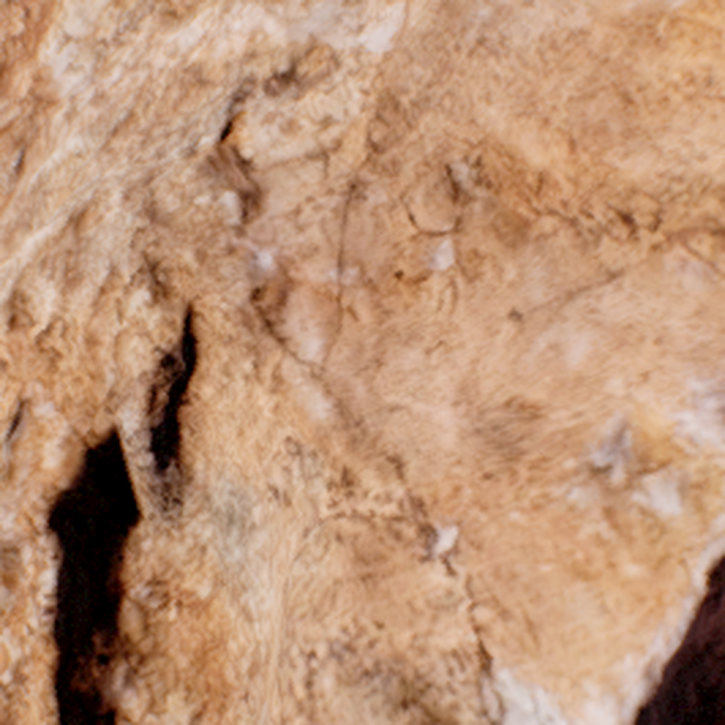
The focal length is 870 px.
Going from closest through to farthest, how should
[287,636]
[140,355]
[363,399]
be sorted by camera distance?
1. [287,636]
2. [363,399]
3. [140,355]

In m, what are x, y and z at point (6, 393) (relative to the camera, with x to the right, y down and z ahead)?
(-7.56, 0.72, 18.55)

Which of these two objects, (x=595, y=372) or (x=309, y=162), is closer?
(x=595, y=372)

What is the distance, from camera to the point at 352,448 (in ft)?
45.0

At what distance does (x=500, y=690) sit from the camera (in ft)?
35.9

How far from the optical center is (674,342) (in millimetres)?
12886

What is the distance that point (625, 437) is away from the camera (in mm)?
11982

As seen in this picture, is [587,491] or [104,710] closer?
[587,491]

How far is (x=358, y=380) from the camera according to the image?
14.8m

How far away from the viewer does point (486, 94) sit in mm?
17214

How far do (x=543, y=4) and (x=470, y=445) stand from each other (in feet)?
30.8

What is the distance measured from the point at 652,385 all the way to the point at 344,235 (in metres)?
7.11

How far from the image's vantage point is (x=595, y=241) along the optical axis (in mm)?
14836

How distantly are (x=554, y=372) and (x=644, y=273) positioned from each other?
2.38m

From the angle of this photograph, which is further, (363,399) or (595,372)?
(363,399)

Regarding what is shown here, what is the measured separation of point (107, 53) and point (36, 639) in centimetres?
1873

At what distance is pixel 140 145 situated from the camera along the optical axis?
72.7ft

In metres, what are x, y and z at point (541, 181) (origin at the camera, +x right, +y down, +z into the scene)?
(3.26, -3.25, 16.01)

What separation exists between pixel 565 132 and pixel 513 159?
3.51ft

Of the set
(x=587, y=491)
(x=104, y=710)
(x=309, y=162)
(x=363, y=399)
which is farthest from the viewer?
(x=309, y=162)

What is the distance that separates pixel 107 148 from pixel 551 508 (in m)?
16.4

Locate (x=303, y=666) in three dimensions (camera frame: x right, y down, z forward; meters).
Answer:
(-0.82, 4.34, 12.20)

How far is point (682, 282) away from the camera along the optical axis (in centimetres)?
1375
